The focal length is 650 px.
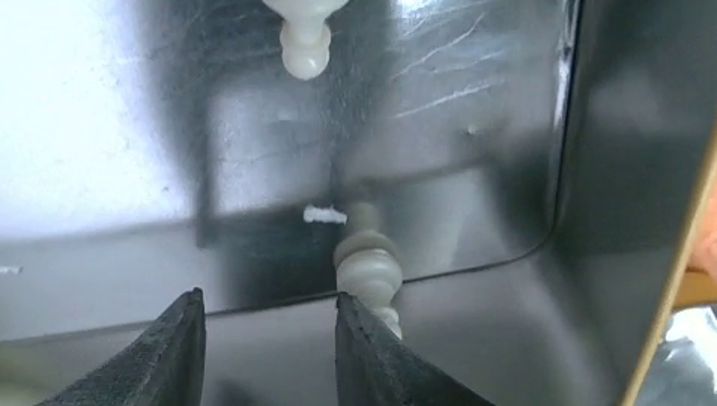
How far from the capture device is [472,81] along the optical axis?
0.14 metres

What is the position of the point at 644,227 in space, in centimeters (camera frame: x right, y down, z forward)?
(4.5, 0.4, 11.1)

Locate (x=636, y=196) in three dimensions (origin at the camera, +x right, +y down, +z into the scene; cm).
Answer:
(4.5, -0.1, 11.2)

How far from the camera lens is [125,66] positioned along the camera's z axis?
122 millimetres

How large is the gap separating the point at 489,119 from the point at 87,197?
9.0 centimetres

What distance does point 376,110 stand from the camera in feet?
0.45

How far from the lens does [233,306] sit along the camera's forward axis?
0.570 ft

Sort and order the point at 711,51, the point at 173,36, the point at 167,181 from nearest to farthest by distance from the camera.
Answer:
1. the point at 711,51
2. the point at 173,36
3. the point at 167,181

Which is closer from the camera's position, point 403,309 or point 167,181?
point 167,181

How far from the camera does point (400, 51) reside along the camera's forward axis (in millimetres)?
128

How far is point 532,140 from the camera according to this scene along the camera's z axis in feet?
0.48

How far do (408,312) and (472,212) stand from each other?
0.099 feet

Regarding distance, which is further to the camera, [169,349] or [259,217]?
[259,217]

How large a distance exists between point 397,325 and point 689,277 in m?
0.08

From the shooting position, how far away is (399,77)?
13.2cm

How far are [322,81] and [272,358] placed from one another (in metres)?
0.07

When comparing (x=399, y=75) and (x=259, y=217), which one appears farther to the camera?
(x=259, y=217)

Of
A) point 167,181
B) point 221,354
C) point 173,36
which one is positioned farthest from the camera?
point 221,354

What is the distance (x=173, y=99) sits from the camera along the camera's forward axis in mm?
128

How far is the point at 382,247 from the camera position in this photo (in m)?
0.16

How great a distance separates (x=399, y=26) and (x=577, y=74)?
1.42 inches

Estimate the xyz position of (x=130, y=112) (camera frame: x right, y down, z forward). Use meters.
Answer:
(-0.047, -0.019, 0.129)
